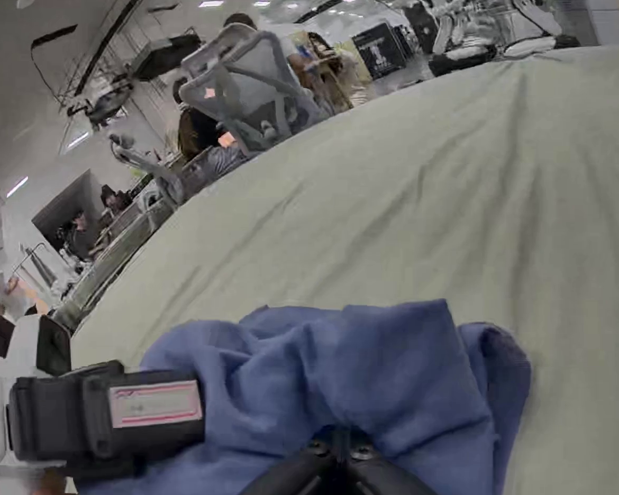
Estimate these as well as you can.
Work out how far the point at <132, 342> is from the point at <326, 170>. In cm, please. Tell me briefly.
Close to 38.1 cm.
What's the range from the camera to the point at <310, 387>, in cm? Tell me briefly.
Approximately 10.3 cm.
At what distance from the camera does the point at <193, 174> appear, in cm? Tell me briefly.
Maybe 174.5 cm.
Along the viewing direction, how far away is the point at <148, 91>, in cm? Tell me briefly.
Approximately 617.3 cm.
